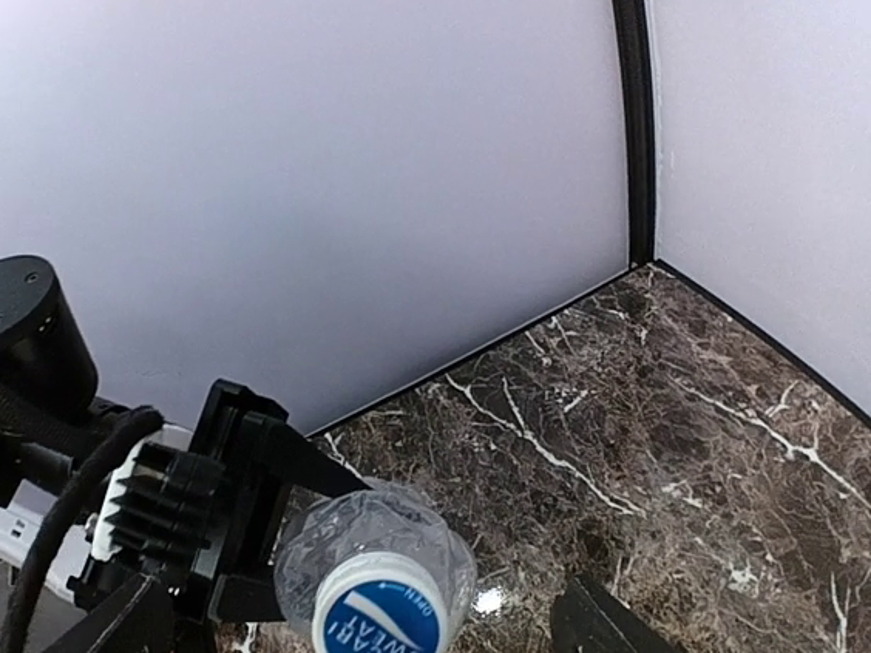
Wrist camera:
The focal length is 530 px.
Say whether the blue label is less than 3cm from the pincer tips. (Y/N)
Y
